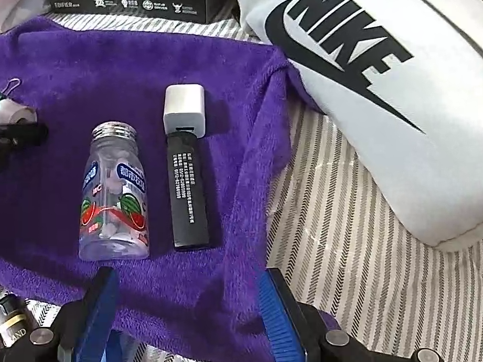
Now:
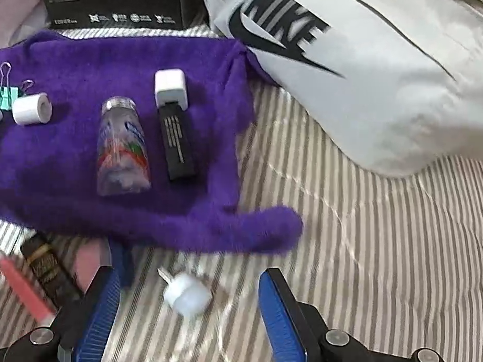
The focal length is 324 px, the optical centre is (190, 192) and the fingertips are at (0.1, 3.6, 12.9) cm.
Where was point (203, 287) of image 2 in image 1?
out of view
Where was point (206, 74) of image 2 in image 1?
[232, 91]
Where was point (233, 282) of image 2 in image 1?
out of view
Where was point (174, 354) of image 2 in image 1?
out of view
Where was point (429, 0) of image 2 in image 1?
out of view
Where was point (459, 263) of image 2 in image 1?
out of view
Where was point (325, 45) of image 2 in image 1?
[403, 81]
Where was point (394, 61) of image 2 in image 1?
out of view
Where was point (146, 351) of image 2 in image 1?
out of view
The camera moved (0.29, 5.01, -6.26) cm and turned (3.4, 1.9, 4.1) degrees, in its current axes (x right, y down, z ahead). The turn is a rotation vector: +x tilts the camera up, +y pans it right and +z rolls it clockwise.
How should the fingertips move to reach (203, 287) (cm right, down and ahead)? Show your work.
Match in image 1: out of view, so can't triangulate
Depth ~ 18.6 cm
Right of the camera ~ 0.8 cm
Down from the camera ~ 5.6 cm
Offset = (right, down, depth) - fingertips = (0.8, 5.6, 18.6) - (0.1, 3.6, 12.9) = (0.7, 2.0, 5.7) cm
Between the fingers? no
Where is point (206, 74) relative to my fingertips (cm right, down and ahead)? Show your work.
Match in image 1: (232, 91)
Lens distortion: small
Without the rotation = (232, 91) rotated by (-3.4, -1.9, -4.1) degrees = (214, 110)
Parallax in y = 110 - 74 = 36 px
Pixels from centre = 110 - 192 = -82 px
Depth = (focal length * move down - pixels from centre * move ahead) / parallax = (324 * 5.01 - (-82) * (-6.26)) / 36 = (1623.24 - 513.32) / 36 = 1109.92 / 36 = 30.8 cm
Right of the camera ~ 1.6 cm
Down from the camera ~ -11.8 cm
Offset = (right, down, depth) - fingertips = (1.6, -11.8, 30.8) - (0.1, 3.6, 12.9) = (1.5, -15.4, 17.9) cm
Between the fingers? no
